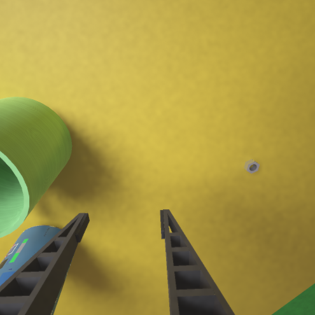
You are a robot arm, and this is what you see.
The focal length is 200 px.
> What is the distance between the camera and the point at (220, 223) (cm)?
25 cm
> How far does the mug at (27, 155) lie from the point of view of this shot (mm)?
121 mm
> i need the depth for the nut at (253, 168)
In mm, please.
220 mm
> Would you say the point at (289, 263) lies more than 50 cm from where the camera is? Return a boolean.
False
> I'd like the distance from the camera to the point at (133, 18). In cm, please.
16 cm
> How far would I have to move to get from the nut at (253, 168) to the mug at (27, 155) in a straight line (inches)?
8 in
